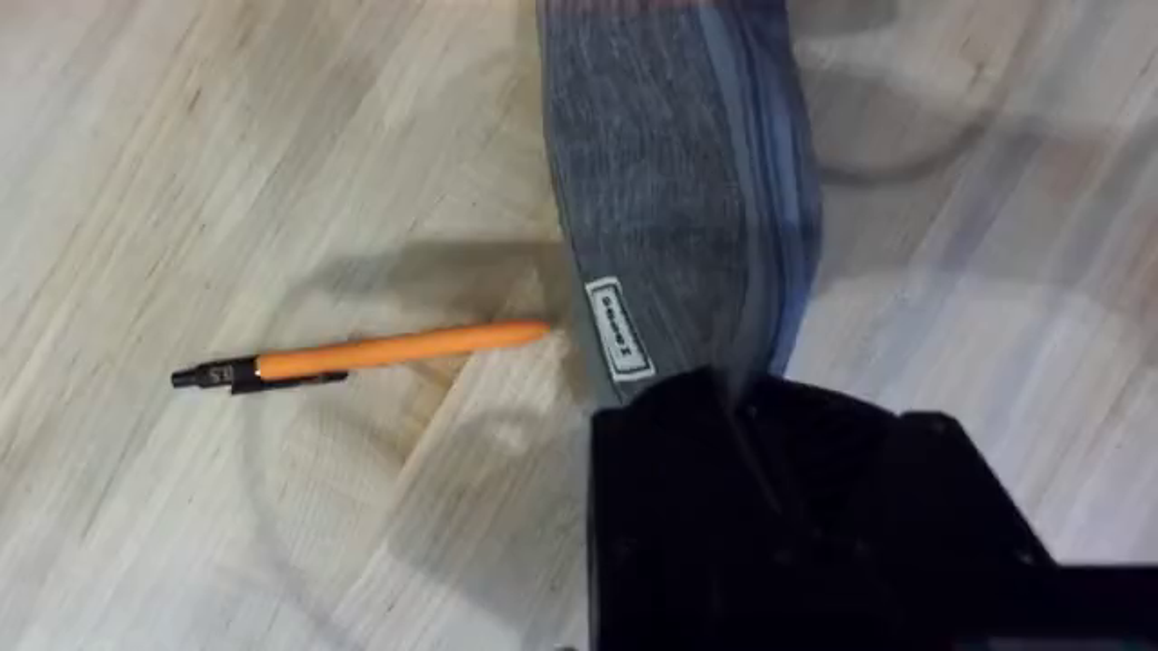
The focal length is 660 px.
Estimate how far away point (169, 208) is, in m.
0.261
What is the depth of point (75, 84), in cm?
25.8
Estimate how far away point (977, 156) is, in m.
0.283
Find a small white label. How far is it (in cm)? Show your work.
Position in the image: (628, 362)
Endpoints: (601, 278), (635, 378)
Span in the image = √((635 - 601)² + (378 - 278)²) = 106 px
Actual span ≈ 3.8 cm
Distance from the camera = focal length · actual span / span in the image = 660 · 3.8 / 106 = 23.7 cm
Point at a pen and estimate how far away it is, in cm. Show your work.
Position in the image: (286, 369)
Endpoints: (172, 384), (545, 334)
Span in the image = √((545 - 172)² + (384 - 334)²) = 376 px
Actual span ≈ 14.5 cm
Distance from the camera = focal length · actual span / span in the image = 660 · 14.5 / 376 = 25.5 cm
